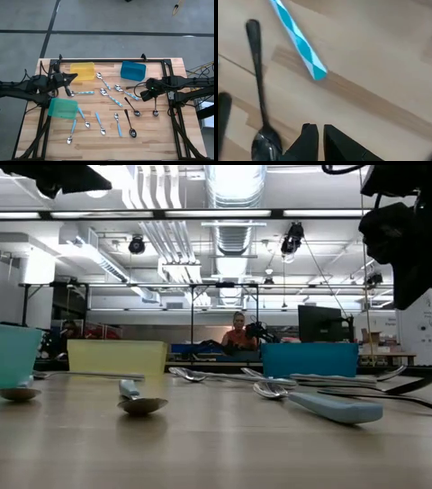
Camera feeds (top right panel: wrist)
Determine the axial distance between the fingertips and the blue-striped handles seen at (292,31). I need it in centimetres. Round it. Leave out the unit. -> 11
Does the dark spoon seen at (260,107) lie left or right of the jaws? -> left
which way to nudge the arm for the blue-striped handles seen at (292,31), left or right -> left
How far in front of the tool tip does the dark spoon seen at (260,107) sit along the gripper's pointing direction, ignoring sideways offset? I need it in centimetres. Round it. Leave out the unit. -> 12
